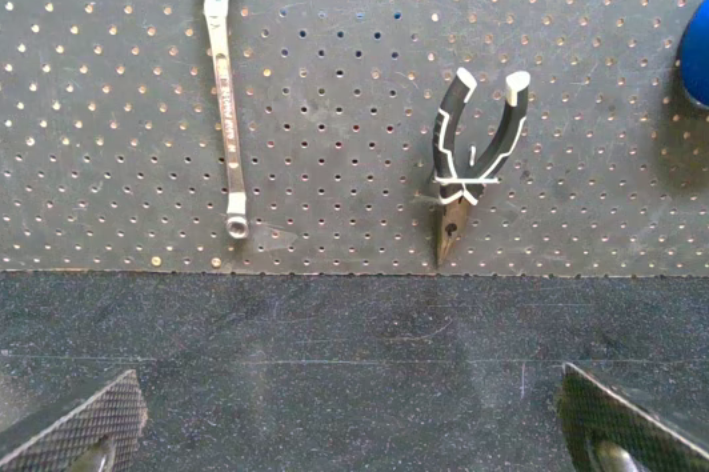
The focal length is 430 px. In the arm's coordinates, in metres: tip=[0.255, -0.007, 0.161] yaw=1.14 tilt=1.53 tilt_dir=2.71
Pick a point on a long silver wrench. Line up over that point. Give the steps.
Long silver wrench: pixel (228, 112)
Spot straight below the gripper: below the picture
Gap right in the picture ≈ -0.096 m
Gap up in the picture ≈ 0.238 m
Picture right, in the arm's axes = (cos(yaw), sin(yaw)) = (cos(1.14), sin(1.14)) = (0.418, 0.909)
Picture up, in the arm's axes = (-sin(yaw), cos(yaw)) = (-0.909, 0.418)
Move = gap right * picture right + gap up * picture up = -0.096 * (0.418, 0.909) + 0.238 * (-0.909, 0.418) = (-0.256, 0.012) m
New position = tip + move = (0.255, -0.007) + (-0.256, 0.012) = (-0.001, 0.005) m
Length of the move = sqrt((-0.256)^2 + 0.012^2) = 0.256 m
Lined up to begin with (within 0.02 m)? 0.256 >= 0.02, so no
